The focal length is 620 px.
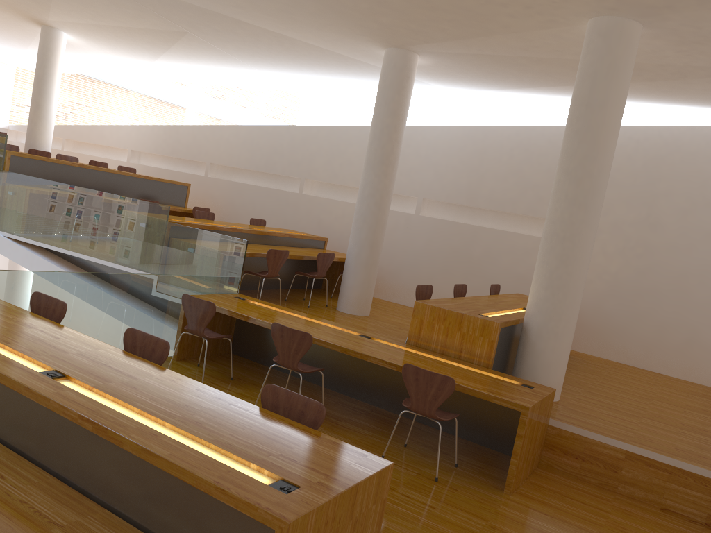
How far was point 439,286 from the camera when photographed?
9.06 m

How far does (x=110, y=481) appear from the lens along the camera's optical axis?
2.46 metres

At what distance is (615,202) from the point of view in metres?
7.87

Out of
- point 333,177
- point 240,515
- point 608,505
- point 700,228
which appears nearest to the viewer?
point 240,515

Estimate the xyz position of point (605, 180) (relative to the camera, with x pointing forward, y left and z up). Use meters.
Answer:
(5.05, -2.05, 0.70)

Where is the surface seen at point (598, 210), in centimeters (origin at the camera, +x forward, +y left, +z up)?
(506, -199, 46)

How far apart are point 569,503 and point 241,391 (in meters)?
2.61

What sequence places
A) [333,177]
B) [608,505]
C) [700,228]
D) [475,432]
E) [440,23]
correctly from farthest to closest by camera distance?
1. [333,177]
2. [700,228]
3. [440,23]
4. [475,432]
5. [608,505]

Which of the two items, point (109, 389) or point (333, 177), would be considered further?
point (333, 177)

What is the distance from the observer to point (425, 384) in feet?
13.4

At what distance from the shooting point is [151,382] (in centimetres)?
309

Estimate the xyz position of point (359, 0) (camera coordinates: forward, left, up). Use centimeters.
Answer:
(599, -4, 259)

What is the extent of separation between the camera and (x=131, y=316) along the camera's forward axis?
5249 mm

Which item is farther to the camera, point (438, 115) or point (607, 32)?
point (438, 115)

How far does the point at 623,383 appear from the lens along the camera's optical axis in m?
6.53

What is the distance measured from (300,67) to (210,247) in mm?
4354

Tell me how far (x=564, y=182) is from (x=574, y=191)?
0.11 m

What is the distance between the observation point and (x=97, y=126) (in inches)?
514

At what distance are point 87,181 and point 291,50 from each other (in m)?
3.51

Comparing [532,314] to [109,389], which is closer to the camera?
[109,389]

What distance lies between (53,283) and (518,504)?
144 inches

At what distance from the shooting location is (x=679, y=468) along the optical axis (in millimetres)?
4214

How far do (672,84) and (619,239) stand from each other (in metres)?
2.07
